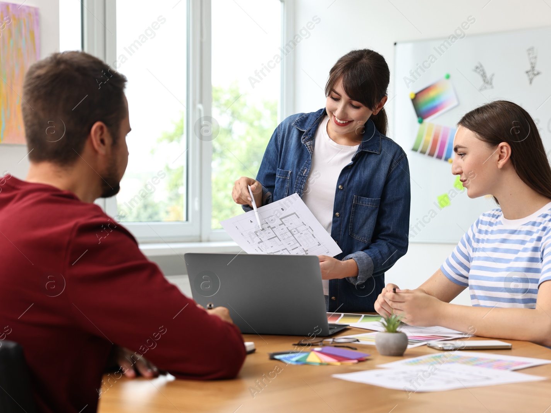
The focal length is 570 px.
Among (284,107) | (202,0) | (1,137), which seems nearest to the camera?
(1,137)

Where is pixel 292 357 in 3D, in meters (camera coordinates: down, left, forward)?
(0.31, -0.03, 1.18)

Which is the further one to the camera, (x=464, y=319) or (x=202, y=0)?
(x=202, y=0)

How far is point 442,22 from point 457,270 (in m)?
2.26

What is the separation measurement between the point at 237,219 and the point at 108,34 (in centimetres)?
176

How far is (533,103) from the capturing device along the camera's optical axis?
3.27 m

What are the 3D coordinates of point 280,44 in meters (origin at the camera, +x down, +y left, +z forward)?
(-1.18, -0.04, 4.12)

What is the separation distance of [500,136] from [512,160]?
0.25ft

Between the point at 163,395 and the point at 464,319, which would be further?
the point at 464,319

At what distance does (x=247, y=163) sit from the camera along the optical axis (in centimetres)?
384

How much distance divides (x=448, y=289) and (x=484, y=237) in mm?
204

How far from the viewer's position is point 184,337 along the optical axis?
2.95 feet

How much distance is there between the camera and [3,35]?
2.40 metres

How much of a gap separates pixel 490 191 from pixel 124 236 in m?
1.14

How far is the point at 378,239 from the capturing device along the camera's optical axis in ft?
6.16

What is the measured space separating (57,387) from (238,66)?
10.3 ft

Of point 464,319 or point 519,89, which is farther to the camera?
point 519,89

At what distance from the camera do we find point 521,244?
5.21 ft

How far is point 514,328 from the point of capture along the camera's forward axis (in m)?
1.37

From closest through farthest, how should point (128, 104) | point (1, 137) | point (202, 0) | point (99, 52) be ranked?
point (128, 104) < point (1, 137) < point (99, 52) < point (202, 0)

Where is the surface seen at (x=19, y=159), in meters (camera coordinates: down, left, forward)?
(-0.21, 1.11, 2.48)

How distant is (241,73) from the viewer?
378 centimetres

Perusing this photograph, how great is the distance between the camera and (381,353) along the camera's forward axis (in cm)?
121
